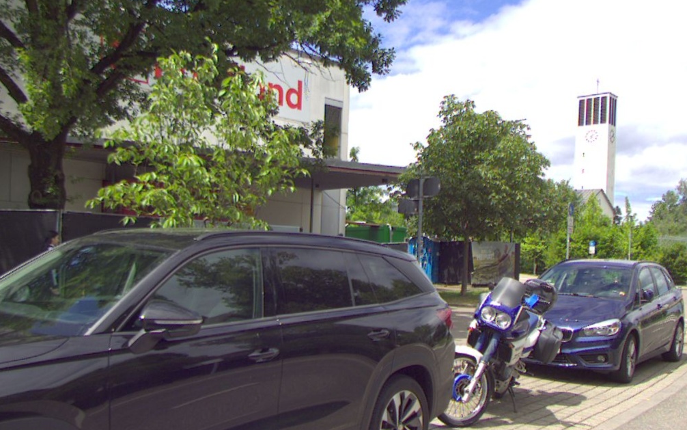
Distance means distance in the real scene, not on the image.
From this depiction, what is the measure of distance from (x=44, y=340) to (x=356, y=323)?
207 cm

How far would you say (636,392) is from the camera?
810 cm

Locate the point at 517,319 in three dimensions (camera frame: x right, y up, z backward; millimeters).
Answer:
(1575, -919, -6212)

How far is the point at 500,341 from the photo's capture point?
6.29m

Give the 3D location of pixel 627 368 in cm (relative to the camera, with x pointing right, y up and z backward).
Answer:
(364, -190, -880)

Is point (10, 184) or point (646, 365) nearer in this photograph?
point (646, 365)

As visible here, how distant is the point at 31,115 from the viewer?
33.4ft

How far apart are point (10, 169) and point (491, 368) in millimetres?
21185

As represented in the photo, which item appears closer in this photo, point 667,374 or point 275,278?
point 275,278

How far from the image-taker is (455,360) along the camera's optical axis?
5167 mm

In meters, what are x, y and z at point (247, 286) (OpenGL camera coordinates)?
(-0.78, -0.56, -5.41)

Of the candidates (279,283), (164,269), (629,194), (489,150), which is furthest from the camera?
(629,194)

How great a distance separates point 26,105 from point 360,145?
106ft

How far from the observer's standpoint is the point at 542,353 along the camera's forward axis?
728cm

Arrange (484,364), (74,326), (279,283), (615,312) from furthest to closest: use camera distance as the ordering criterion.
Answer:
(615,312) → (484,364) → (279,283) → (74,326)

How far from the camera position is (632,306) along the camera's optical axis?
29.7 ft

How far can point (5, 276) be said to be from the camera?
4.01 metres

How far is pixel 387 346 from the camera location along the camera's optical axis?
14.4 ft

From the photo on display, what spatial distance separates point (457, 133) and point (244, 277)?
19.0m

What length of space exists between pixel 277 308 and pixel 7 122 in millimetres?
15339

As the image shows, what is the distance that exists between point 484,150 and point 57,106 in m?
14.7

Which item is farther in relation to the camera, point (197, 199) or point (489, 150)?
point (489, 150)

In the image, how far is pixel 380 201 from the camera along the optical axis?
41902 mm
